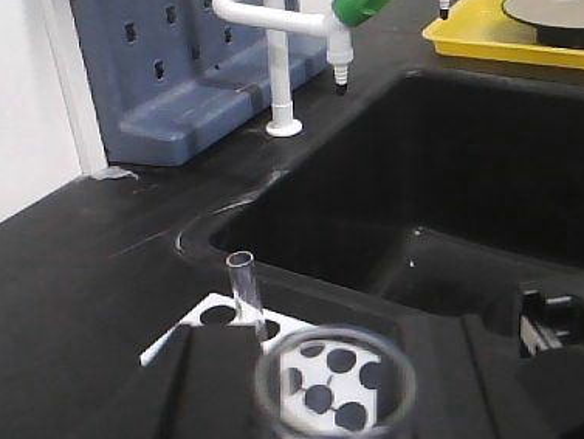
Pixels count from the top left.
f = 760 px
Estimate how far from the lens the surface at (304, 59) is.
1.014 m
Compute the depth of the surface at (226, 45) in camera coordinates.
1.000 m
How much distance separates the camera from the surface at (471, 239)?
1.087 m
